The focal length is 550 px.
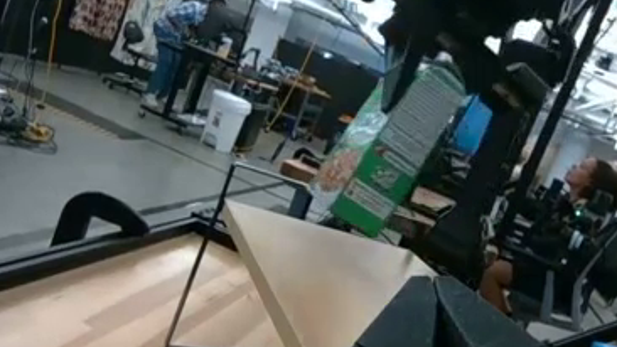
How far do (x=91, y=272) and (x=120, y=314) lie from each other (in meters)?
0.089

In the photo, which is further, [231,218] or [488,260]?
[488,260]

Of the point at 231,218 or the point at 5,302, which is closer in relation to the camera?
the point at 231,218

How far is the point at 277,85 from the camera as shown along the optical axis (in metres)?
5.963

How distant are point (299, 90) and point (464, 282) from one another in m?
5.412

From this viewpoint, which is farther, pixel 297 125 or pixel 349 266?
pixel 297 125

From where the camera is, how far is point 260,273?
0.347 metres

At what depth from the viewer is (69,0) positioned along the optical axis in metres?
5.475

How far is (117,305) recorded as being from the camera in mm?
560

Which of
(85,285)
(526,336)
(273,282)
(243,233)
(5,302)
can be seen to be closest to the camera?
(526,336)

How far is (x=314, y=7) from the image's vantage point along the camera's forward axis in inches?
225.51

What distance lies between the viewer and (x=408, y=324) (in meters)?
0.078

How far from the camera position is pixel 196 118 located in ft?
21.343

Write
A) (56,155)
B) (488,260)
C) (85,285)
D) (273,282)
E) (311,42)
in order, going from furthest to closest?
(311,42)
(56,155)
(488,260)
(85,285)
(273,282)

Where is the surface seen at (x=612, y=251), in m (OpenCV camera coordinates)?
(0.967, 0.247, 1.608)

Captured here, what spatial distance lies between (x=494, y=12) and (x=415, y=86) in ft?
0.289

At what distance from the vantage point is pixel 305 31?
19.384 ft

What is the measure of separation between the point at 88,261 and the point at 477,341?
24.20 inches

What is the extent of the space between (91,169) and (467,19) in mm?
4172

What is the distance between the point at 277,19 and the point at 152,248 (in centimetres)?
553.3

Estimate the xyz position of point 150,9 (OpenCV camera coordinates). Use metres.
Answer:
(-1.535, -1.623, 5.802)

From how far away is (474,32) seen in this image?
1.356ft

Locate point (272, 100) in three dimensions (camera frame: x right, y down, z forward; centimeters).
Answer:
(-36.9, -78.5, 609.6)
